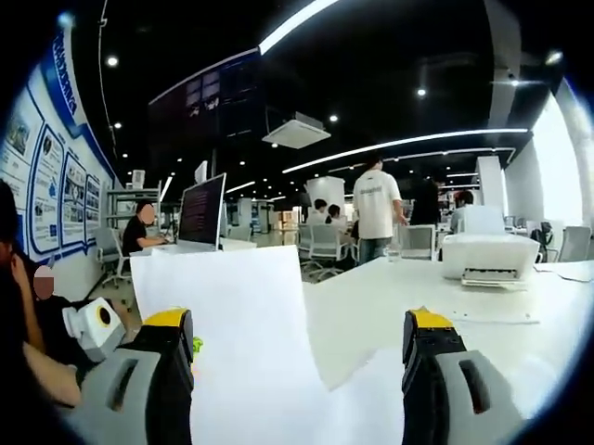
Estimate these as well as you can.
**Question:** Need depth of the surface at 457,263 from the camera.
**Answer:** 51.9 centimeters

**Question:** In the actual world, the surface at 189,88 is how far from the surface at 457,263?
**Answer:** 120.1 centimeters

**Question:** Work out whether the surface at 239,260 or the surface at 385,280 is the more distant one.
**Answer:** the surface at 385,280

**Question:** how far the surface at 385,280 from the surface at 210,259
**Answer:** 64.5 centimeters

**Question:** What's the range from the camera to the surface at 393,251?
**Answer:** 92.8 centimeters

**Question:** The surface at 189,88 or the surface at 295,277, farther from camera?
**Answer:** the surface at 189,88

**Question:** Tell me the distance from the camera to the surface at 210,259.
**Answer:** 20.2 centimeters

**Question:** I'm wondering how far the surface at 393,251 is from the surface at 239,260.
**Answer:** 91.4 centimeters

